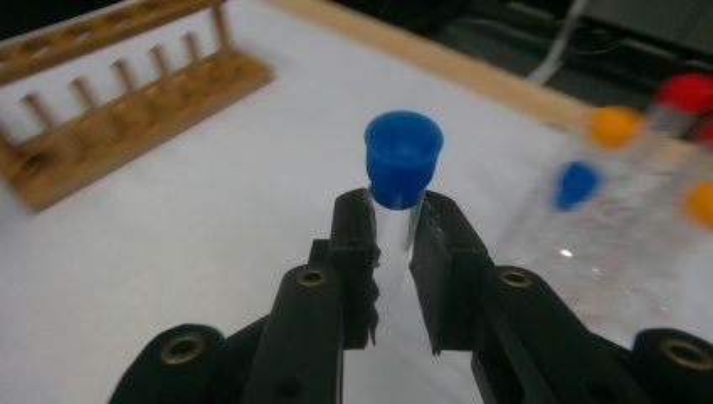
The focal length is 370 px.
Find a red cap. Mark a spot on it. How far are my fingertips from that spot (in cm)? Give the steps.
Where the fingertips would meet: pixel (384, 229), depth ≈ 11.2 cm
Red cap: pixel (685, 91), depth ≈ 18.6 cm
Ahead = object depth - fingertip depth = 18.6 - 11.2 = 7.4 cm
Right of the fingertips ≈ 16.0 cm
Down from the fingertips ≈ -6.5 cm
Straight-line distance = √(ahead² + right² + down²) = √(7.4² + 16.0² + (-6.5)²) = 18.8 cm
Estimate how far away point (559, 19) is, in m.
1.86
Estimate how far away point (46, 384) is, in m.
0.20
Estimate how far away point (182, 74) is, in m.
0.36
